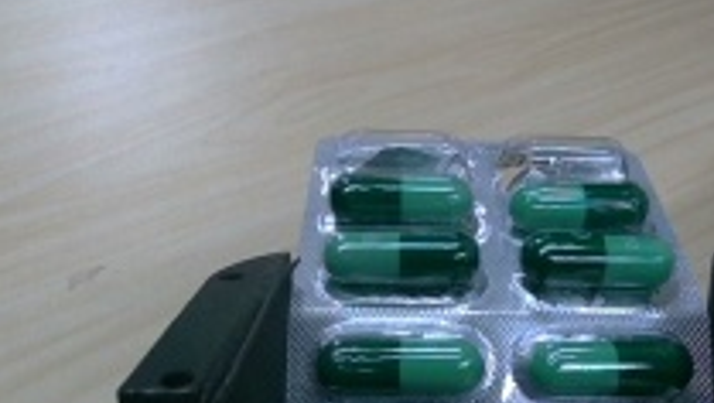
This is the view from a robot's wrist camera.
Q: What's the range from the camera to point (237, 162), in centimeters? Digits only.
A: 26.5
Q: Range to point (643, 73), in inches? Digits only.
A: 11.4
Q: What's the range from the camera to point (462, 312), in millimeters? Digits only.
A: 98
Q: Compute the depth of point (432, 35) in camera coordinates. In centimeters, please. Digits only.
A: 30.5
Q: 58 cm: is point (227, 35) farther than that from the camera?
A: No.
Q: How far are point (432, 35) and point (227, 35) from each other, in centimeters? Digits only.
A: 8.2
